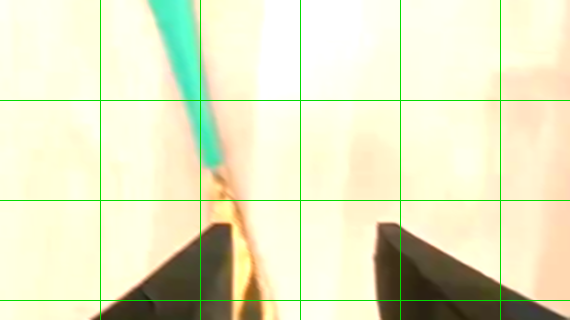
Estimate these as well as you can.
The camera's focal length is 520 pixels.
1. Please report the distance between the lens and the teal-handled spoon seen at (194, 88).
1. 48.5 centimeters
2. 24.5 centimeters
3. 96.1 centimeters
2. 24.5 centimeters
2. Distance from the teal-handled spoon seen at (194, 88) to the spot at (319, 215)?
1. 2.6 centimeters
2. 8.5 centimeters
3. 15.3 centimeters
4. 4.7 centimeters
2. 8.5 centimeters
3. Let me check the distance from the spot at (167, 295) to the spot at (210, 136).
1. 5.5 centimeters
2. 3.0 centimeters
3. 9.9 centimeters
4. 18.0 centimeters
4. 18.0 centimeters
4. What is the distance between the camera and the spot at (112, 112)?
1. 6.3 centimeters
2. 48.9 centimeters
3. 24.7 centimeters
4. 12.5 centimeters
3. 24.7 centimeters
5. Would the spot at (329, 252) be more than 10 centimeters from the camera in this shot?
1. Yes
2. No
1. Yes
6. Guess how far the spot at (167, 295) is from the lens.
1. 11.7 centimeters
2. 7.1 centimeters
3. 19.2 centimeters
2. 7.1 centimeters
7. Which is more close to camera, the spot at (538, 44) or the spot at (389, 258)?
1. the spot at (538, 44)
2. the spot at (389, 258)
2. the spot at (389, 258)
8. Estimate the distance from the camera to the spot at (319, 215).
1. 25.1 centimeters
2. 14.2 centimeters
1. 25.1 centimeters
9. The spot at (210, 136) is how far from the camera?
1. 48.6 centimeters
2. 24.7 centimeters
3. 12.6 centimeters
2. 24.7 centimeters
